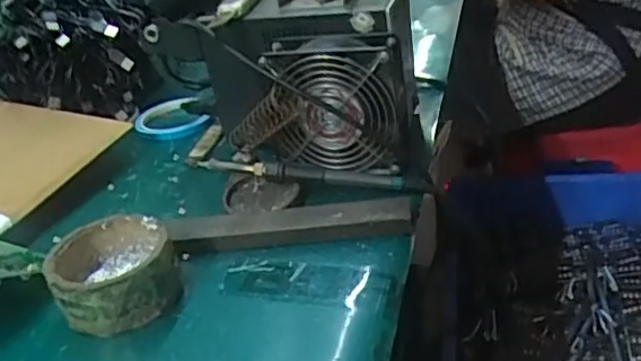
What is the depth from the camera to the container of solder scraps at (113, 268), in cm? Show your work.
Edge pixels: (53, 297), (174, 248)
Real size across the line of sight ≈ 9.7 cm
Size in pixels = √((174 − 53)² + (297 − 248)²) = 131 px
Focal length ≈ 650 px
Depth = focal length × real size / size in pixels = 650 × 9.7 / 131 = 48.1 cm
